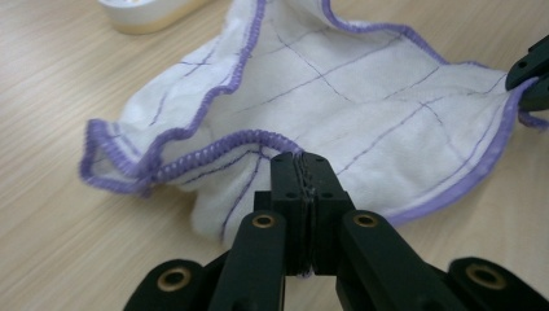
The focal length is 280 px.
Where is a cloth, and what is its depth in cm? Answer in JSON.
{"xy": [326, 86], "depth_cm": 19.7}
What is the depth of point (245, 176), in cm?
14.3
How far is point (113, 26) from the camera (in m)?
0.24
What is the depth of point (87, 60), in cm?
22.5
